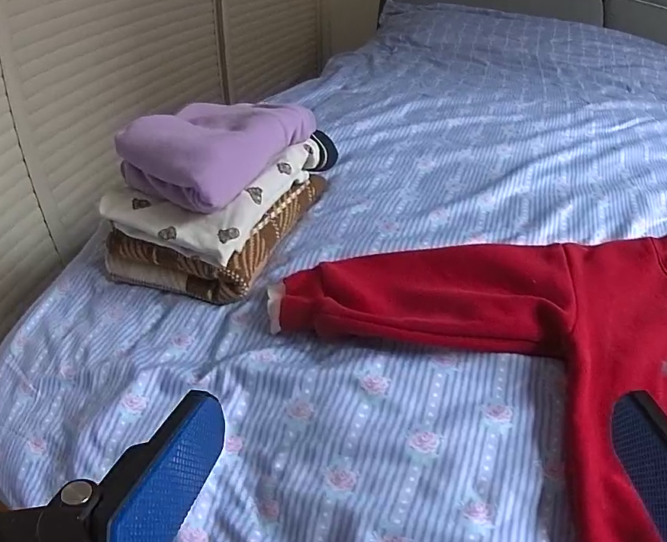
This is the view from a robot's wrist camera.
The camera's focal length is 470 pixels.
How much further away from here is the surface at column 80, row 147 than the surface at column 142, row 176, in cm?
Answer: 63.5 cm
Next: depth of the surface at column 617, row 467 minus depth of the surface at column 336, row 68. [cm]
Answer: -89.1 cm
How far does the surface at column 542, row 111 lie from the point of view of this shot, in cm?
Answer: 83.5 cm
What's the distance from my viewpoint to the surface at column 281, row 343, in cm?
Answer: 43.2 cm
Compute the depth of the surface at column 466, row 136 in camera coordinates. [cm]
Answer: 73.6 cm
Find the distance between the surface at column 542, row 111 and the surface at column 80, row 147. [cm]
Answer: 113.9 cm
